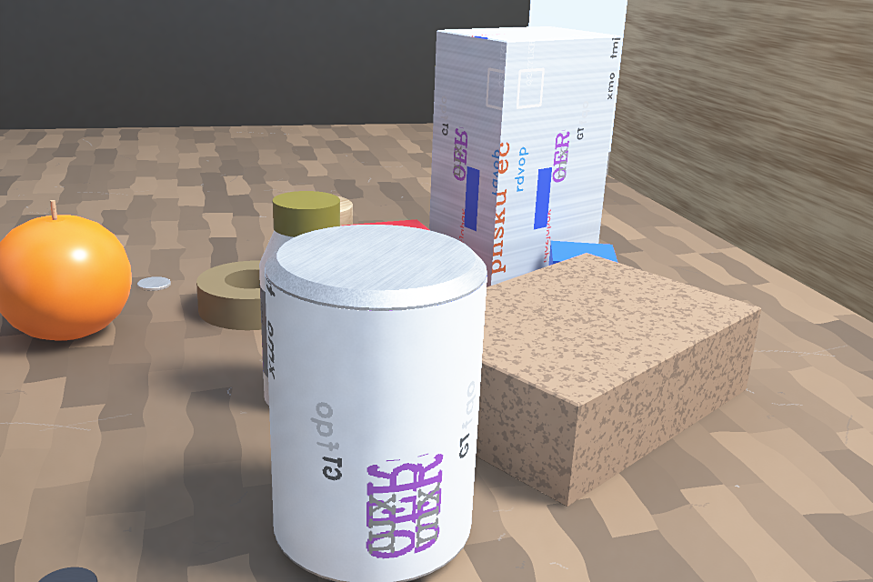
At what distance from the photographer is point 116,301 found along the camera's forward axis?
1.535ft

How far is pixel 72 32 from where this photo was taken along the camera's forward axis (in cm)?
94.4

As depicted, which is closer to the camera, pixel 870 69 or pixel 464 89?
pixel 464 89

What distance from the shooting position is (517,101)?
50.0 cm

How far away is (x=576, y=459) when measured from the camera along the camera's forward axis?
0.35m

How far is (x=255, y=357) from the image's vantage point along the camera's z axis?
0.47 m

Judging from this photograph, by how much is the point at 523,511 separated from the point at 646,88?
84.2cm

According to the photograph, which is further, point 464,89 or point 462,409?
point 464,89

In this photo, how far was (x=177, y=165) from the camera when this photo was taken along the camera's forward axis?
0.84 m

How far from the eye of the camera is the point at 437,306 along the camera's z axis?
0.27 metres

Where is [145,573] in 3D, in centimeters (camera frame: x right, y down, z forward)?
(-10.1, 9.8, 30.7)

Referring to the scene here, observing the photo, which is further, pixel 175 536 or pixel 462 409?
pixel 175 536

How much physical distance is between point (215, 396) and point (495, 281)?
0.19 m

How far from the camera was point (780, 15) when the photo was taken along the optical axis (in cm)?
83.8

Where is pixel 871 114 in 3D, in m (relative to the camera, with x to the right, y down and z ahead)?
(0.362, -0.147, 0.735)

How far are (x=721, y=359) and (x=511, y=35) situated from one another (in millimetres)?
224

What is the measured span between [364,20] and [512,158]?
1.888 ft
